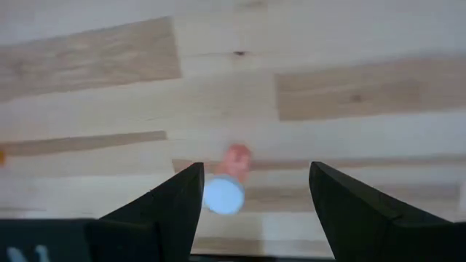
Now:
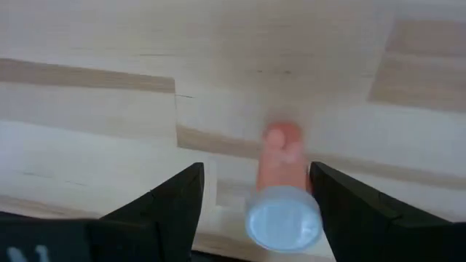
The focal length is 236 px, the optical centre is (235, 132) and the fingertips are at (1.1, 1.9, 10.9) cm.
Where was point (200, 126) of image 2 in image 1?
[187, 157]
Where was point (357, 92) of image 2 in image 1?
[270, 117]
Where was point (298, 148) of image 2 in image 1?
[247, 159]
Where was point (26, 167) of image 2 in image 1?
[71, 208]
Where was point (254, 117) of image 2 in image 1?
[218, 144]
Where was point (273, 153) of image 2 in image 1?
[230, 165]
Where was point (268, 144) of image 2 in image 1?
[228, 160]
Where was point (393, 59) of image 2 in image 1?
[283, 94]
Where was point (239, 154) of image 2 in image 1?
[215, 171]
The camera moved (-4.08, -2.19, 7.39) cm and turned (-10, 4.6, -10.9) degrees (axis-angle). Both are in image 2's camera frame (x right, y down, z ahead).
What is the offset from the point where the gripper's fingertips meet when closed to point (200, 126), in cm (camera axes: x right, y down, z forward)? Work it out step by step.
In image 1: (187, 157)
Lens distortion: small
With the camera's turn undone = (187, 157) rotated by (10, -4.6, 10.9) degrees = (167, 104)
Shift in x = 167 − 200 = -33 px
Pixels from centre = 167 − 235 = -68 px
Depth = (focal length × move right − pixels from centre × move ahead) ÷ shift = (236 × (-4.08) − (-68) × 7.39) ÷ (-33) = (-962.88 − (-502.52)) ÷ (-33) = -460.36 ÷ (-33) = 14.0 cm
Right of the camera = (x − centre x) × depth ÷ focal length = (200 − 235) × 14.0 ÷ 236 = -2.1 cm
Down from the camera = (y − centre y) × depth ÷ focal length = (126 − 132) × 14.0 ÷ 236 = -0.4 cm
From the fingertips = (right, down, depth) − fingertips = (-2.1, -0.4, 14.0) − (1.1, 1.9, 10.9) = (-3.2, -2.3, 3.1) cm
Would the fingertips close on that exact spot? no
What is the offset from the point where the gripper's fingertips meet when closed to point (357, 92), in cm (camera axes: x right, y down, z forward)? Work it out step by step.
In image 1: (270, 117)
Lens distortion: small
With the camera's turn undone = (270, 117) rotated by (10, -4.6, 10.9) degrees = (258, 81)
Shift in x = 258 − 357 = -99 px
Pixels from centre = 258 − 235 = 23 px
Depth = (focal length × move right − pixels from centre × move ahead) ÷ shift = (236 × (-4.08) − 23 × 7.39) ÷ (-99) = (-962.88 − 169.97) ÷ (-99) = -1132.85 ÷ (-99) = 11.4 cm
Right of the camera = (x − centre x) × depth ÷ focal length = (357 − 235) × 11.4 ÷ 236 = 5.9 cm
Down from the camera = (y − centre y) × depth ÷ focal length = (92 − 132) × 11.4 ÷ 236 = -1.9 cm
From the fingertips = (right, down, depth) − fingertips = (5.9, -1.9, 11.4) − (1.1, 1.9, 10.9) = (4.8, -3.8, 0.5) cm
Would the fingertips close on that exact spot? no
